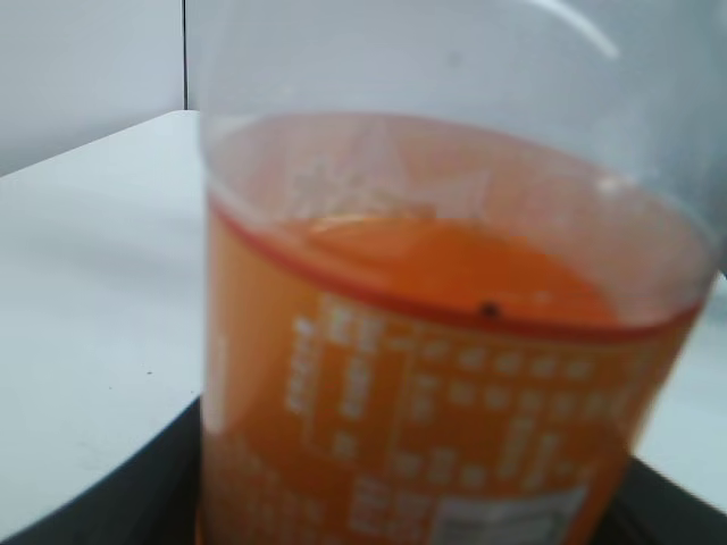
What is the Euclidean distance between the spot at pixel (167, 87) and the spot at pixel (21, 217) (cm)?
32.4 centimetres
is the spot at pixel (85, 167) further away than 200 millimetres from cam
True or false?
true
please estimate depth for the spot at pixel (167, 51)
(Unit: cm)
62.4 centimetres
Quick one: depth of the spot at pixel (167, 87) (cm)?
64.1 centimetres
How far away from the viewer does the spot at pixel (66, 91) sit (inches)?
20.6 inches
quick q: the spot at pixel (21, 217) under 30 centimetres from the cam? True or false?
false
